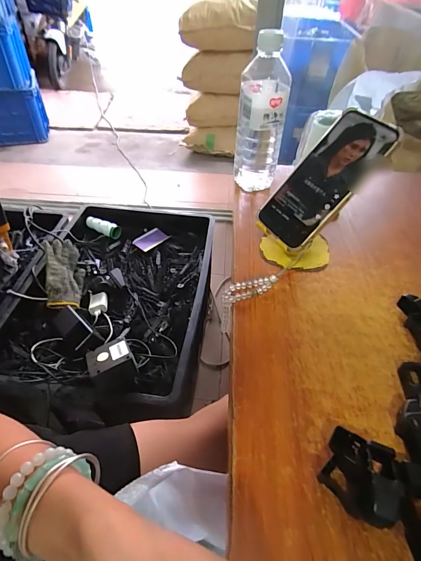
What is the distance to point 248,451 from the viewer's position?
27.5 cm

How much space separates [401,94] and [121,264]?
2.732 ft

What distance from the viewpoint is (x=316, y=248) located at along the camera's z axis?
46.2cm

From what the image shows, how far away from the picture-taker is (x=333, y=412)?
11.85 inches

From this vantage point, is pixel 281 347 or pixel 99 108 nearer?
pixel 281 347

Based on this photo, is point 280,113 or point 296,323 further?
point 280,113

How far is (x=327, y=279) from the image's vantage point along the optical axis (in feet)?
1.389

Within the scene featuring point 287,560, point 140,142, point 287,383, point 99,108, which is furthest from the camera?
point 99,108

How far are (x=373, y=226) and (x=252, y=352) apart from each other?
30.9 centimetres

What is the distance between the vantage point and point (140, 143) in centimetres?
211.1

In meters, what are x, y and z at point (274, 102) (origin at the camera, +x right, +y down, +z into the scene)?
(0.088, -0.246, 0.467)

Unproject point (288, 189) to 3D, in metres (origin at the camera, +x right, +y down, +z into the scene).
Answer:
(0.097, -0.112, 0.418)

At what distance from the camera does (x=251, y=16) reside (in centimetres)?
154.4

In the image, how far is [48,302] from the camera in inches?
29.84

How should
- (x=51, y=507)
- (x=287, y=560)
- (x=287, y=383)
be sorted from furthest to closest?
(x=287, y=383)
(x=287, y=560)
(x=51, y=507)

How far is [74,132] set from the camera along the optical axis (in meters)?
2.210

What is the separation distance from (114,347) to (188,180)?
1.333 metres

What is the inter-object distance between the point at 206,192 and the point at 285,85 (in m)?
1.237

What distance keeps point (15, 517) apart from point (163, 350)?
0.543m

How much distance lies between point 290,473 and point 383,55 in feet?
5.328

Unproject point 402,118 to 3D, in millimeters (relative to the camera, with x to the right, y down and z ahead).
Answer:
(494, -415, 866)

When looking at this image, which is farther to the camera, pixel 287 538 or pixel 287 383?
pixel 287 383

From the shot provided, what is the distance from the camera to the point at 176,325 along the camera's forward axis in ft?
2.591
